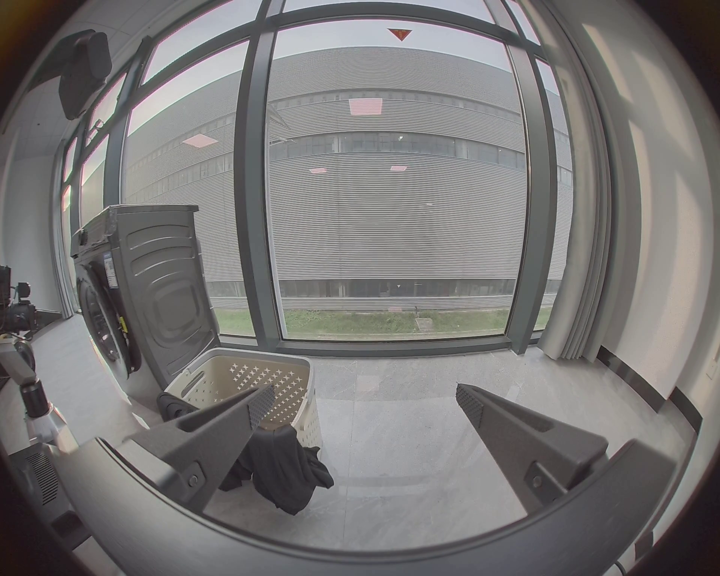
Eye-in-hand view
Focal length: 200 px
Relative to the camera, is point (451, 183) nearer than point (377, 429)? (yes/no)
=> No.
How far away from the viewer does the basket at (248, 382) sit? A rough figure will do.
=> About 552 mm.
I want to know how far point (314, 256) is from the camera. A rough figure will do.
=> About 970 mm.
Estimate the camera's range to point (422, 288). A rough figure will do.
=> About 1009 mm.
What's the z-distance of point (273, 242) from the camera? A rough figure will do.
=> About 951 mm.
